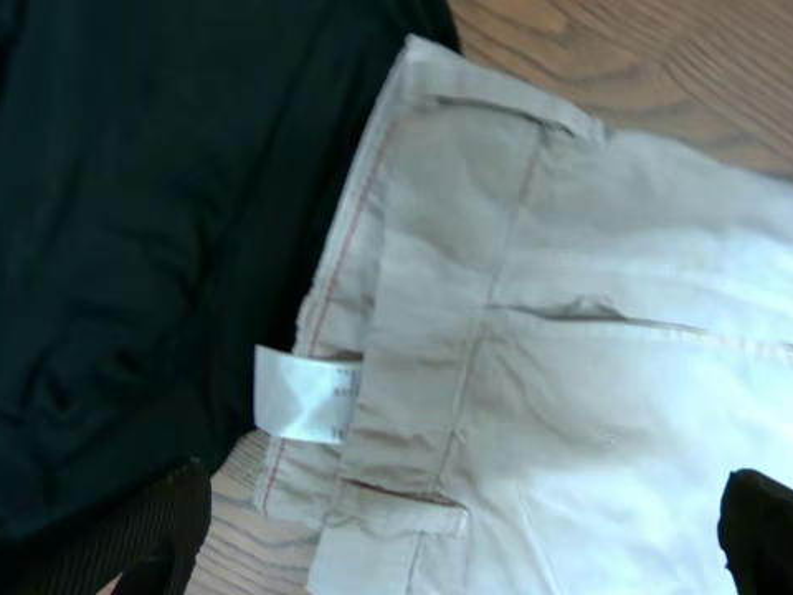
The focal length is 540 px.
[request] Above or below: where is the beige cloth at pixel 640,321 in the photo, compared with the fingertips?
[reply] above
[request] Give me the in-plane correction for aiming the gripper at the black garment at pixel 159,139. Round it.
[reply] 13cm left, 3cm up
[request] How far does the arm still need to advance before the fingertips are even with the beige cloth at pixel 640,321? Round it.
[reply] 15cm
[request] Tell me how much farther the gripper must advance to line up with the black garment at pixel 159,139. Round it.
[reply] 17cm
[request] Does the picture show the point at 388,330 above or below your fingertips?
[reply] above
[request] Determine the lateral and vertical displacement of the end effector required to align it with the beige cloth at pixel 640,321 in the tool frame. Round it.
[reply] 8cm right, 5cm down
